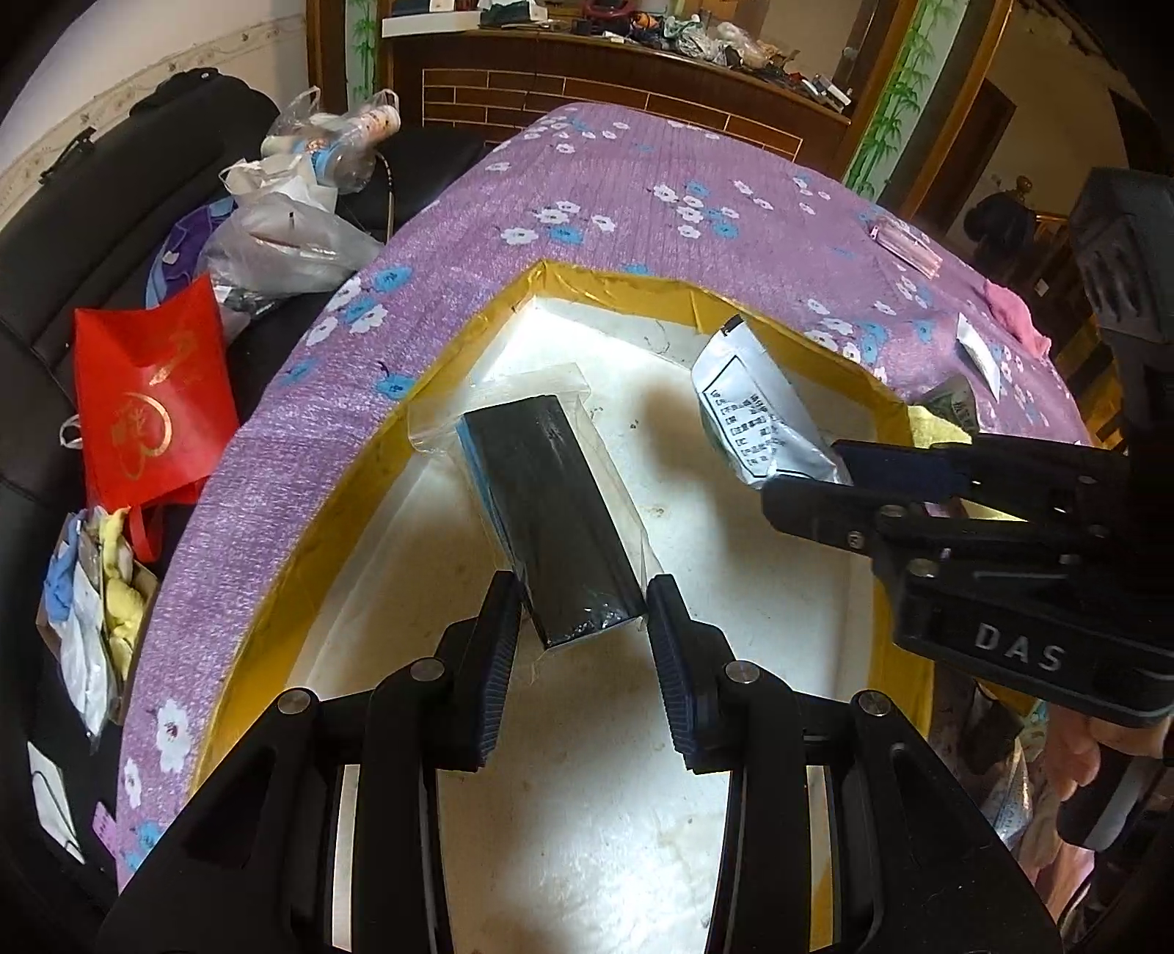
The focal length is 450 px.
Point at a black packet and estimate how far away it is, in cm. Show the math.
Pixel: (540, 494)
Opposite edges: (498, 538), (600, 494)
Apparent size = √((600 - 498)² + (538 - 494)²) = 111 px
True size ≈ 3.1 cm
Distance = focal length × true size / apparent size = 450 × 3.1 / 111 = 12.6 cm
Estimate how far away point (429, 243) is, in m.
0.223
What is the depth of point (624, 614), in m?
0.109
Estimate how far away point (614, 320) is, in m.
0.199
